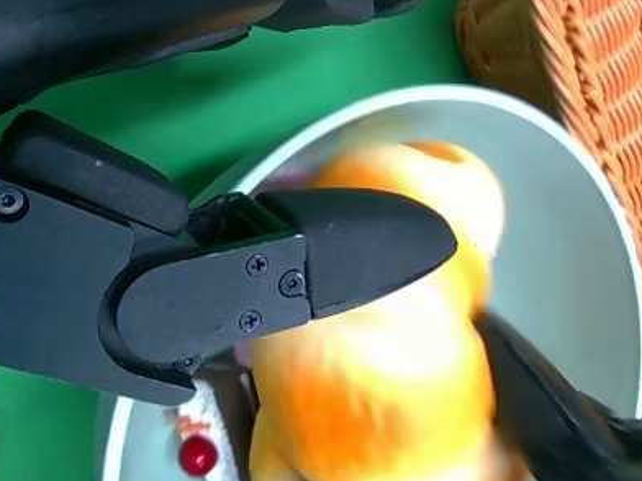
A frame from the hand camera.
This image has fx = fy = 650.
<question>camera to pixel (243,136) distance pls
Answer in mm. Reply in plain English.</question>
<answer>The depth at pixel (243,136) is 253mm.</answer>
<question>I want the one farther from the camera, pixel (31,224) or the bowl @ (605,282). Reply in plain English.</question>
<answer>Depth comparison of pixel (31,224) and the bowl @ (605,282): the farther is the bowl @ (605,282).</answer>
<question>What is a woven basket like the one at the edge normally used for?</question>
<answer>It's normally used for holding or carrying things.</answer>
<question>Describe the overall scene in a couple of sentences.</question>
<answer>Black gripper fingers are around a blurry, bright yellow-orange object over a pale container with a white rim. The container sits on a green surface, with an orange-brown woven basket at the top right. A small shiny red ball-shaped thing is also visible near the bottom left of the container.</answer>
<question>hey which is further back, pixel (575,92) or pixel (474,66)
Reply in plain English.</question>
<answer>Between pixel (575,92) and pixel (474,66), the greater distance from the camera belongs to pixel (474,66).</answer>
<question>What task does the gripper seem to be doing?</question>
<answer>It seems to be picking up or placing a yellow-orange object at the pale round container.</answer>
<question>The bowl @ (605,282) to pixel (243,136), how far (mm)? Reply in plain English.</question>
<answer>From the bowl @ (605,282) to pixel (243,136) it is 152mm.</answer>
